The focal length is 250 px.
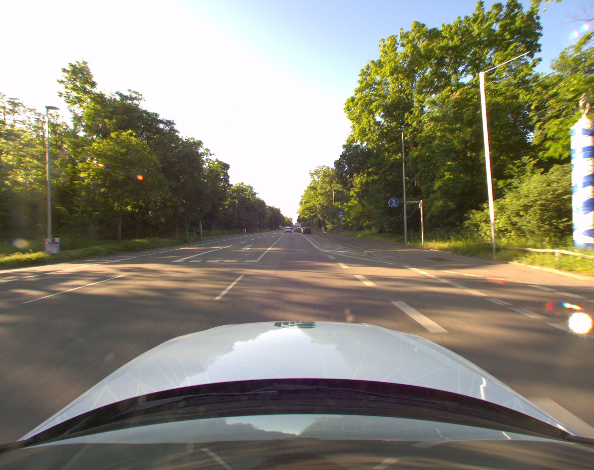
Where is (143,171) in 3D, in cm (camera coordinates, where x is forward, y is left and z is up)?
(1773, 1116, 454)

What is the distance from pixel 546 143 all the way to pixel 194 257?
17327 millimetres

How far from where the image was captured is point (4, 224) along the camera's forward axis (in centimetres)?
2315

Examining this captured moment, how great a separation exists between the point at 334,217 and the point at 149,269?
43.6 m

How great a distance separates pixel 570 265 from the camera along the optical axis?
25.4 feet

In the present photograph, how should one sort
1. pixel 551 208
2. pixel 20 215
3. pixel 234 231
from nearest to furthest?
pixel 551 208
pixel 20 215
pixel 234 231

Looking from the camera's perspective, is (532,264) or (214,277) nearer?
(214,277)

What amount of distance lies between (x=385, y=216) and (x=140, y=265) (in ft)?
68.0

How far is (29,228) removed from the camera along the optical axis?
24.4 meters

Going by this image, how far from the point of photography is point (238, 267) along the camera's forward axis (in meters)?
9.57

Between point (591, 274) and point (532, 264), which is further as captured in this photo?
point (532, 264)

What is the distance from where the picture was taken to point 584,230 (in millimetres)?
9072

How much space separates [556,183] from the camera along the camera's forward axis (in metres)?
11.4

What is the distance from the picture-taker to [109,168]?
17.7 meters

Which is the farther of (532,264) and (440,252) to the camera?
(440,252)

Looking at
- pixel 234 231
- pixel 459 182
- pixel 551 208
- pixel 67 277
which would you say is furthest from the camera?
pixel 234 231

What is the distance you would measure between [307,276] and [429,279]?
3566 millimetres

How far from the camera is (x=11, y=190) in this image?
22.6 metres

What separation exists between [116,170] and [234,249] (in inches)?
360

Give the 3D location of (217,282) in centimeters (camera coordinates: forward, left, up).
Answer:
(702, 222, -131)

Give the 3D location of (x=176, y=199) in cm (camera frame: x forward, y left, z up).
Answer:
(2461, 1203, 353)

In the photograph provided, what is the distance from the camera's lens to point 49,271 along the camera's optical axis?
10034 millimetres

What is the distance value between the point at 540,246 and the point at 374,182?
1678 centimetres
